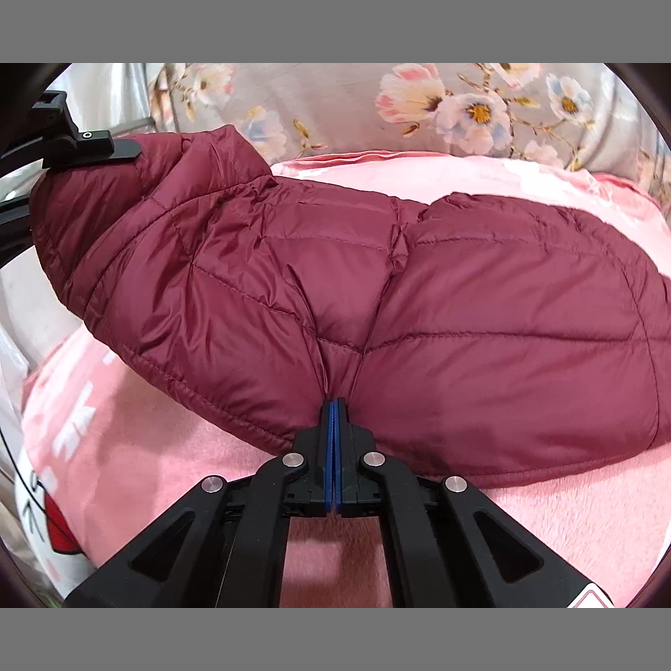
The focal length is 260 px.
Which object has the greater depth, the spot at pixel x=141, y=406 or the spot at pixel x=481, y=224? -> The spot at pixel x=141, y=406 sits farther back.
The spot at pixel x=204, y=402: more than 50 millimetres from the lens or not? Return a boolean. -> True
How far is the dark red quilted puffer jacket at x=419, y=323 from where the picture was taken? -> Approximately 112 millimetres.
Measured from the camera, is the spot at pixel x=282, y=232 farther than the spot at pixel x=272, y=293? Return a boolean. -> True
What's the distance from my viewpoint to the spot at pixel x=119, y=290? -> About 89 millimetres.
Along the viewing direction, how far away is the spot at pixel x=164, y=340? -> 97 millimetres or so.
